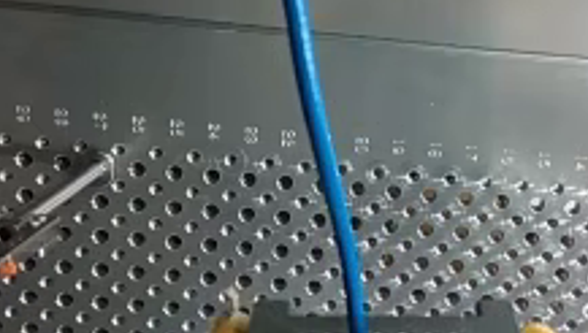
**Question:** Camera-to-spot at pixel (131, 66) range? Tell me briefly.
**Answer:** Roughly 44.3 centimeters.

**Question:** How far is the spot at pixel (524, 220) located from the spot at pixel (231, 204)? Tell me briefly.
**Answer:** roughly 16.3 centimeters

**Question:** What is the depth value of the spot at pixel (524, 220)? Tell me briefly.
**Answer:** That's 44.3 centimeters.

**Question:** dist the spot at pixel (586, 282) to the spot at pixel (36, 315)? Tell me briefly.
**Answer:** I'd say 31.5 centimeters.

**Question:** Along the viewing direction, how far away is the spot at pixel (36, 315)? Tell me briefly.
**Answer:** Maybe 48.0 centimeters.

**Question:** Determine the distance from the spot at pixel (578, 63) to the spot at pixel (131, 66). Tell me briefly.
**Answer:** It's about 23.4 centimeters.

